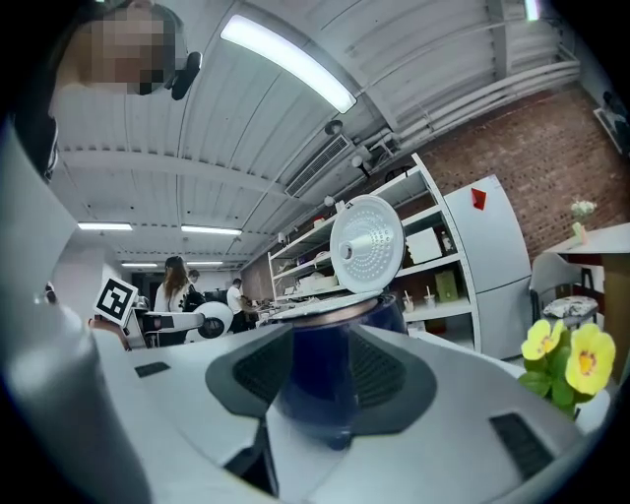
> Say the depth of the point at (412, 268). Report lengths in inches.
46.5 inches
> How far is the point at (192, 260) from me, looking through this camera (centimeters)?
395.5 centimeters
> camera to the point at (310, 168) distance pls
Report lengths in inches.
76.0 inches
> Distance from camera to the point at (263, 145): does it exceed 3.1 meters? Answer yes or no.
no
